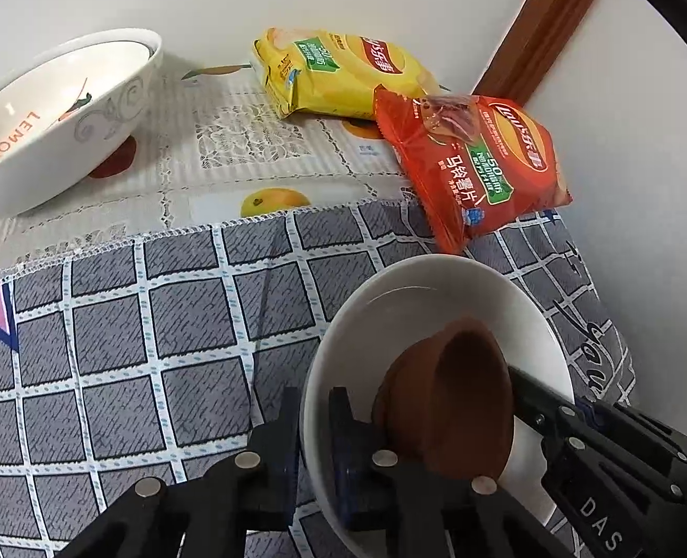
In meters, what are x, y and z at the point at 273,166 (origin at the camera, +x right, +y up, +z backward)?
(-0.045, 0.076, -0.203)

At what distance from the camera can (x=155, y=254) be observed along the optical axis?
0.14 m

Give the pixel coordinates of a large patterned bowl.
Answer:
[40,123]

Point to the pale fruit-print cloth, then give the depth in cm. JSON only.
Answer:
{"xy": [234, 160], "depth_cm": 19.7}

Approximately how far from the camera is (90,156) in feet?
0.42

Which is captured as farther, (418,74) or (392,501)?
(418,74)

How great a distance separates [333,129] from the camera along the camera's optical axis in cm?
24.1

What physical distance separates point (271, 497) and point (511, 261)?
0.770 ft

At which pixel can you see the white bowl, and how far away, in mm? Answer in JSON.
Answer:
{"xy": [428, 286], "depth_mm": 129}

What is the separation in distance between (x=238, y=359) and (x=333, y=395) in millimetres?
58

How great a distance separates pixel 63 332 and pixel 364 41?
31.4cm

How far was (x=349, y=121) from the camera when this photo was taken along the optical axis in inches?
9.98

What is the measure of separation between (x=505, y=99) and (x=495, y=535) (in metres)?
0.30

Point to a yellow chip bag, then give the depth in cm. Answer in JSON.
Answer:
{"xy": [345, 75], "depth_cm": 21.0}

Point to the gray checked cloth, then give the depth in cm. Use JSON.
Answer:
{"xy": [119, 348], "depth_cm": 11.8}

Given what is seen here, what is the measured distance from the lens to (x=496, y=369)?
12.0 centimetres

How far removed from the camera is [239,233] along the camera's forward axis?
6.26 inches

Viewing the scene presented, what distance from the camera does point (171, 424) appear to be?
0.11 metres

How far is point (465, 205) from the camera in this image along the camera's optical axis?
0.577ft

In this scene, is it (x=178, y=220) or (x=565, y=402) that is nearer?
(x=565, y=402)

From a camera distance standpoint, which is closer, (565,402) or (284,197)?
(565,402)

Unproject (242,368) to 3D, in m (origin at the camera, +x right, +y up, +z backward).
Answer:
(-0.044, -0.039, -0.133)
